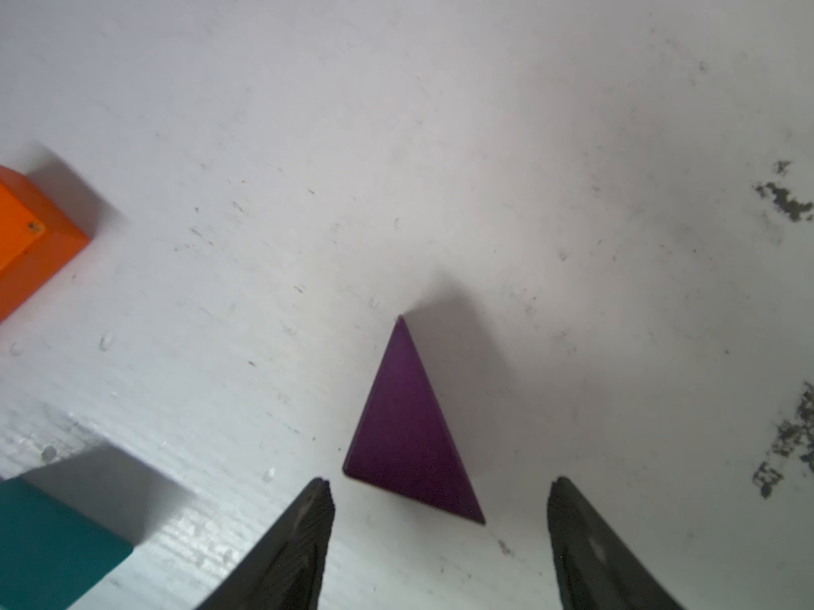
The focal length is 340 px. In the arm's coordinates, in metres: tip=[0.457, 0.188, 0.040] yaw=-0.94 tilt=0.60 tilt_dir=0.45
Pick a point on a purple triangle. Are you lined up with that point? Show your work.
Purple triangle: pixel (409, 422)
Where the gripper would land if it went straight down: (433, 467)
Error right in the image ≈ -0.010 m
Error up in the image ≈ 0.020 m
Image right, in the arm's axes = (cos(yaw), sin(yaw)) = (cos(-0.94), sin(-0.94)) = (0.590, -0.808)
Image up, in the arm's axes = (-sin(yaw), cos(yaw)) = (0.808, 0.590)
Move = error right × image right + error up × image up = -0.010 × (0.590, -0.808) + 0.020 × (0.808, 0.590) = (0.010, 0.020) m
Target = tip + move = (0.457, 0.188) + (0.010, 0.020) = (0.467, 0.208) m
Length of the move = √(0.010² + 0.020²) = 0.022 m
Lined up (within 0.02 m)? 0.022 ≥ 0.02, so no
